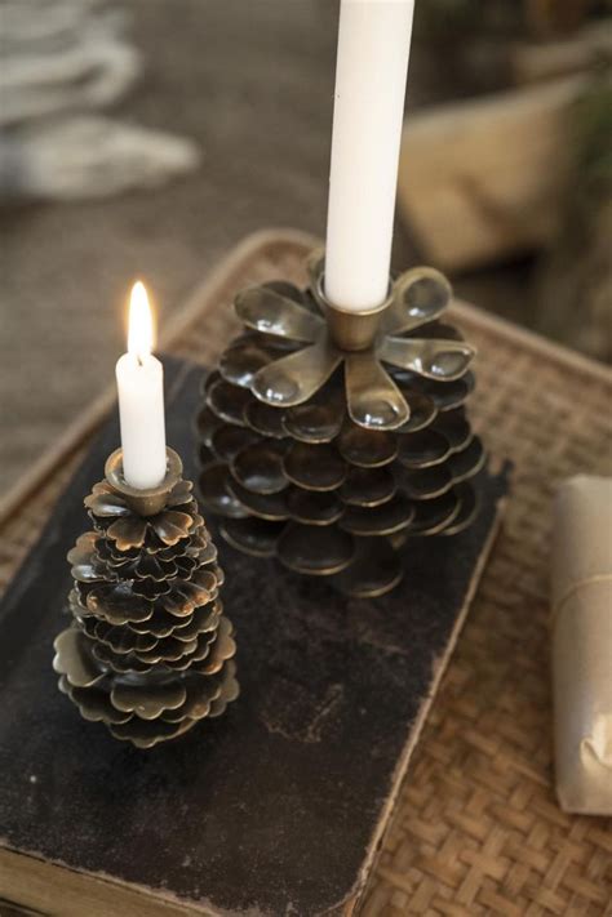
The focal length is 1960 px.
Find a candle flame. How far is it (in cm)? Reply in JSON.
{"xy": [140, 323], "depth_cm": 55.0}
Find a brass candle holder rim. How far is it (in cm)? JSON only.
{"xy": [146, 494], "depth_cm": 55.1}
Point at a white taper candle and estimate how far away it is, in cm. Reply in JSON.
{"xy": [142, 399], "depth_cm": 54.2}
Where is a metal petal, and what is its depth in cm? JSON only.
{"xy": [428, 356], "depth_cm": 63.0}
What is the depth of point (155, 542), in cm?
55.8
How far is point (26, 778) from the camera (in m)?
0.60
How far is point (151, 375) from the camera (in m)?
0.54
